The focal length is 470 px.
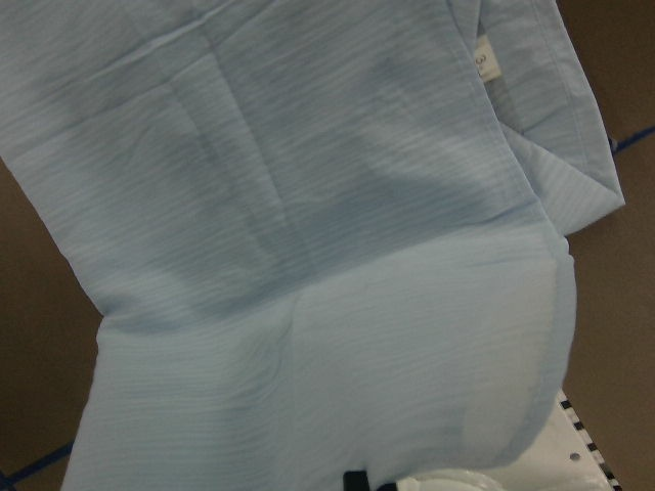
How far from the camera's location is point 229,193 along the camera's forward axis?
337 mm

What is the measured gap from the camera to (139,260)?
0.364m

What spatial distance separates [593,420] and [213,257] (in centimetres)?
29.5

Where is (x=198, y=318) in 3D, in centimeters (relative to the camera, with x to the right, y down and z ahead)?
(-9.6, 5.5, 34.9)

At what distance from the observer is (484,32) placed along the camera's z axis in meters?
0.280

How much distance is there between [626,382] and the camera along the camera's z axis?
31.8cm

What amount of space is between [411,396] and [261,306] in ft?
0.577

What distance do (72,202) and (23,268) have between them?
84 millimetres

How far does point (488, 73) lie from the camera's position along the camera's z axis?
285 millimetres

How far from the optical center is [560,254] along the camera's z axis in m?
0.275

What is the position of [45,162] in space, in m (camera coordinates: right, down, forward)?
(-0.217, -0.063, 0.361)

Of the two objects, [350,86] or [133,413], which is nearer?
[133,413]

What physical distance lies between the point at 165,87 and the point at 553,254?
272 mm

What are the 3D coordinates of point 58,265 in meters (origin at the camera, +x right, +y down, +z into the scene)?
(-0.221, 0.018, 0.388)

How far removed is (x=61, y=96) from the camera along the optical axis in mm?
343

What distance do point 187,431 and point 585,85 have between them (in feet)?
0.997

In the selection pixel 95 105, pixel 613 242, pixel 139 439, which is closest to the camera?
pixel 139 439

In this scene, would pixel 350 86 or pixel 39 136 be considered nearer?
pixel 350 86

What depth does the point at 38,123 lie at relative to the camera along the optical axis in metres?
0.352

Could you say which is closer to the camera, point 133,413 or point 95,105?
point 133,413

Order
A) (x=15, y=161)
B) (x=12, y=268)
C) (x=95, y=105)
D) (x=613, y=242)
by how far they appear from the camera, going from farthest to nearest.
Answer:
1. (x=12, y=268)
2. (x=15, y=161)
3. (x=95, y=105)
4. (x=613, y=242)

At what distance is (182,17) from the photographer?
0.310m

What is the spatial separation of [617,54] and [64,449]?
53.9 cm
